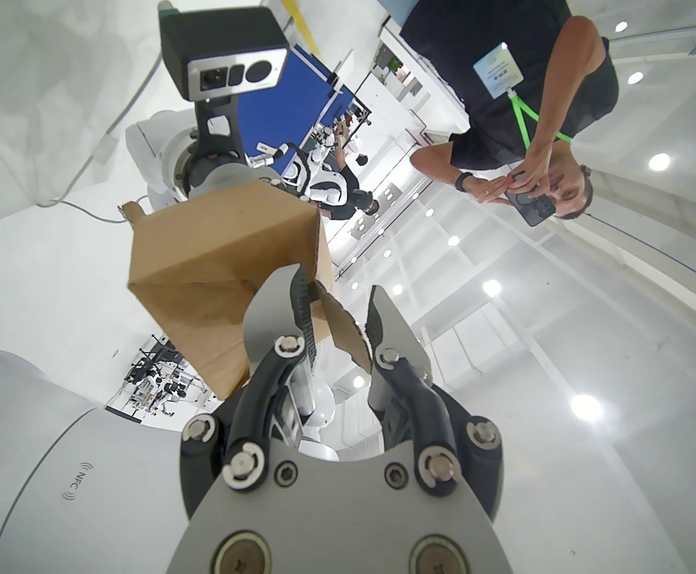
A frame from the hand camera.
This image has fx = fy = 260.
Prompt: Which object lies further away from the lens, the spot at pixel (106, 506) or the spot at pixel (560, 530)?
Response: The spot at pixel (560, 530).

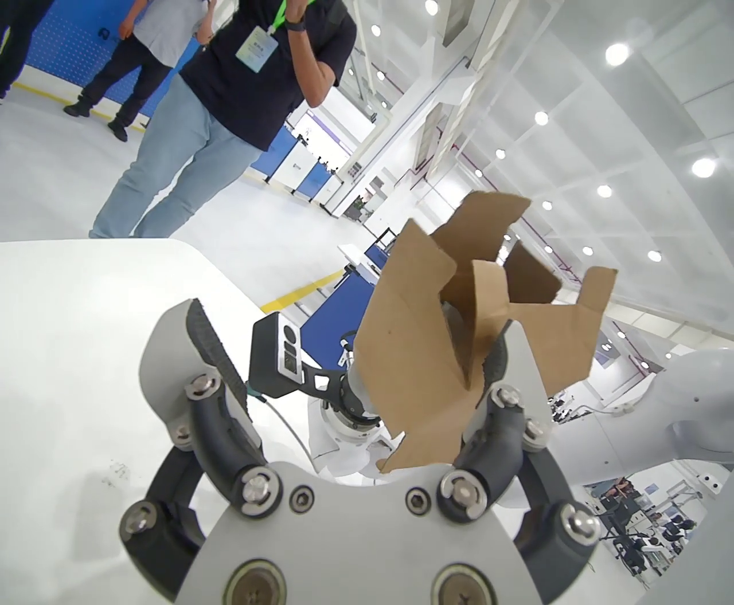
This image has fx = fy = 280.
Prompt: Which object lies further away from the lens, the spot at pixel (63, 173) or the spot at pixel (186, 225)?
Response: The spot at pixel (186, 225).

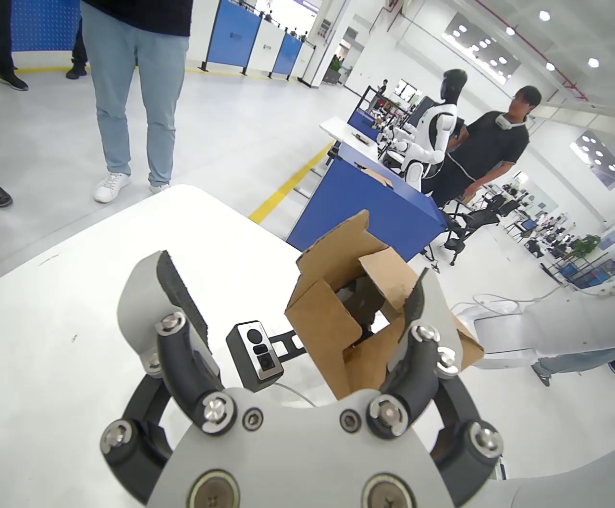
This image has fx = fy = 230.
Prompt: Which object lies further away from the lens, the spot at pixel (302, 143) or the spot at pixel (211, 171)?
Response: The spot at pixel (302, 143).

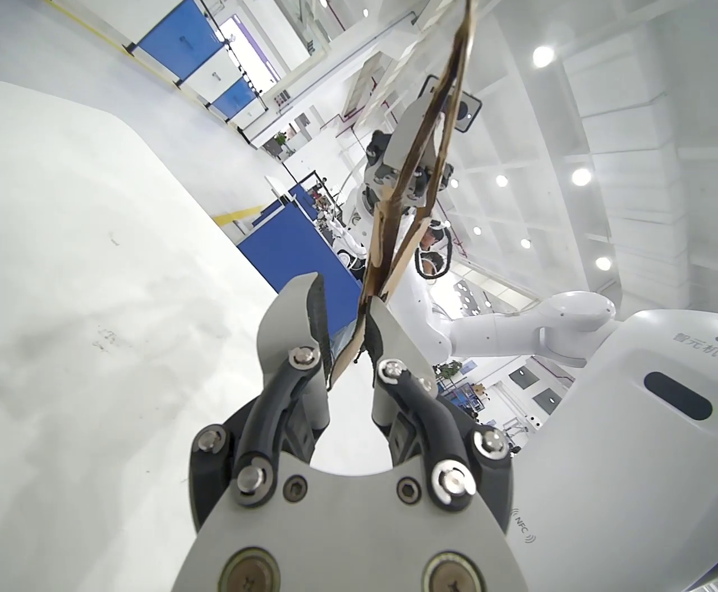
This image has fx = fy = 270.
Prompt: Which object lies further away from the lens, the spot at pixel (108, 192) or the spot at pixel (335, 254)?
Response: The spot at pixel (335, 254).

